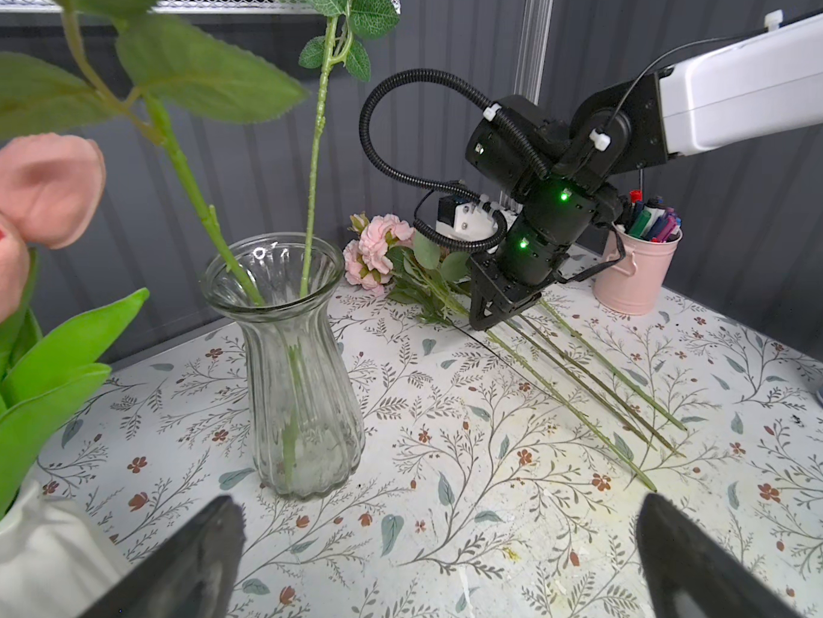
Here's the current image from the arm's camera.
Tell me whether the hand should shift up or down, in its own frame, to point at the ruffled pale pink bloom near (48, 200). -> Up.
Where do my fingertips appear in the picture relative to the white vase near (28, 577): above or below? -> Above.
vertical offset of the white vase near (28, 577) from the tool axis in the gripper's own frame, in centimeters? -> 11 centimeters down.
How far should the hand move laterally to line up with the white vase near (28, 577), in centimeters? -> 19 centimeters left.
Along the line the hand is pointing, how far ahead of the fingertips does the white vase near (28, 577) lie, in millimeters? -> 49 millimeters.
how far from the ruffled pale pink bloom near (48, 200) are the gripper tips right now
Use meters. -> 0.17 meters.
